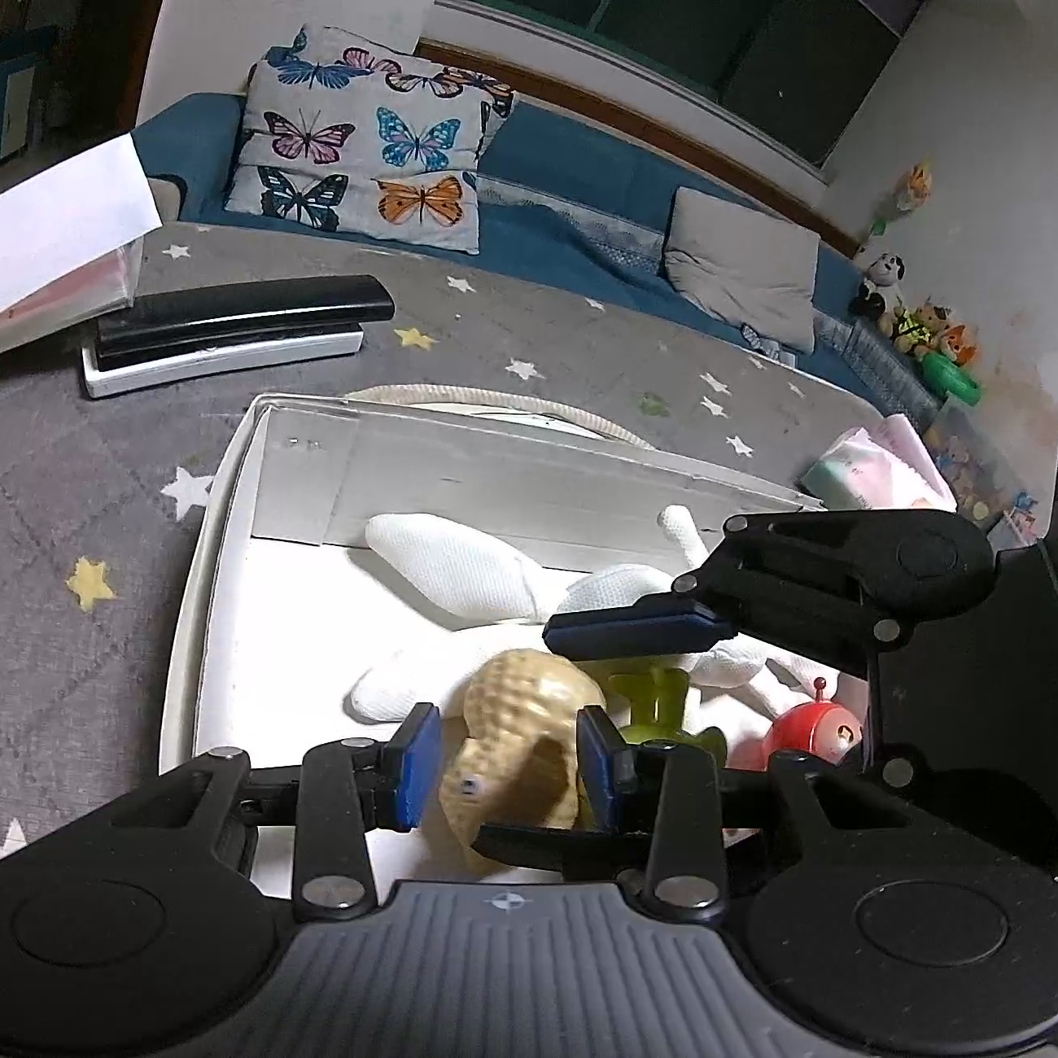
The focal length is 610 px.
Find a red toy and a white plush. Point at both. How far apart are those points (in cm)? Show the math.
Red toy: at (824, 729), depth: about 21.3 cm
White plush: at (472, 574), depth: about 22.3 cm
Offset across the image: about 15.2 cm
Depth offset = 22.3 - 21.3 = 1.0 cm
Distance = sqrt(offset across the image^2 + depth offset^2) = sqrt(15.2^2 + 1.0^2) = 15.2 cm
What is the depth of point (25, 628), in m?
0.167
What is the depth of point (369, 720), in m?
0.200
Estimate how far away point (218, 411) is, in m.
0.266
